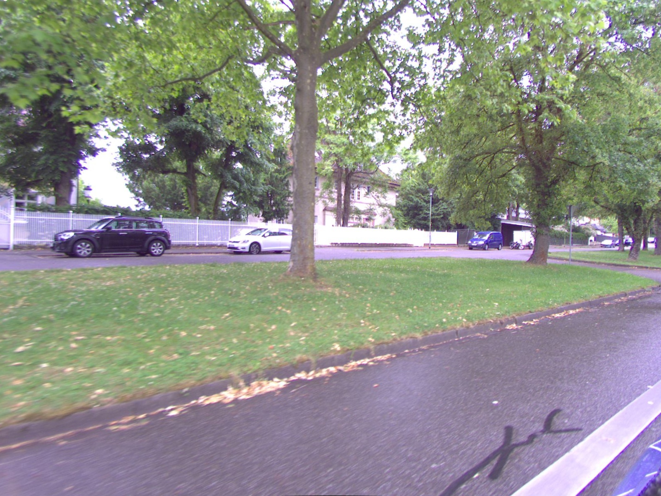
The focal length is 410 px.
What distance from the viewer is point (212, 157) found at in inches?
1052

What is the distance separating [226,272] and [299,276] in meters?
2.15

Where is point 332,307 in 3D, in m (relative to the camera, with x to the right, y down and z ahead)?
(0.04, 1.04, 7.51)

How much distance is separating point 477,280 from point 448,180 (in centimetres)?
613

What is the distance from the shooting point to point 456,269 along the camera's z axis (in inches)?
566

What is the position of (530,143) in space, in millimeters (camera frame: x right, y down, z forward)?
(8345, -4212, 17005)

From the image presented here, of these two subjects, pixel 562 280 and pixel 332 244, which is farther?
pixel 332 244

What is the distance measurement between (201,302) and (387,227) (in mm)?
33068

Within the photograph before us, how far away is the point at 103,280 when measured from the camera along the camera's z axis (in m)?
8.70

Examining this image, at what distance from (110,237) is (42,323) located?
36.8 feet

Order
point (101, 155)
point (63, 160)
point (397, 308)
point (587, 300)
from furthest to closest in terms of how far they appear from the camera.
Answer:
point (101, 155) → point (63, 160) → point (587, 300) → point (397, 308)

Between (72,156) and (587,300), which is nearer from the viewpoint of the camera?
(587,300)

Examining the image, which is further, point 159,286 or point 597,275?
point 597,275

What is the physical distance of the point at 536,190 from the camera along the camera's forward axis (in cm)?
1786

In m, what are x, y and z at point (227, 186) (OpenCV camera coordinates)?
(-6.86, -3.93, 27.30)

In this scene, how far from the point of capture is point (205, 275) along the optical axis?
32.3ft

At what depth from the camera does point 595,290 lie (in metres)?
11.5

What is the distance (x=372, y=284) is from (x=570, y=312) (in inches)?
180

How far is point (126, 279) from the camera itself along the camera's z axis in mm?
8804

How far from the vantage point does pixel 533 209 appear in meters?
17.8

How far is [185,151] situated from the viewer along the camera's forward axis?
23.6m

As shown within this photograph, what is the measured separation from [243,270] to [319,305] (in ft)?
11.8

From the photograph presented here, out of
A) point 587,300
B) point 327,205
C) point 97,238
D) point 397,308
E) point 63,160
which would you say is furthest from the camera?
point 327,205
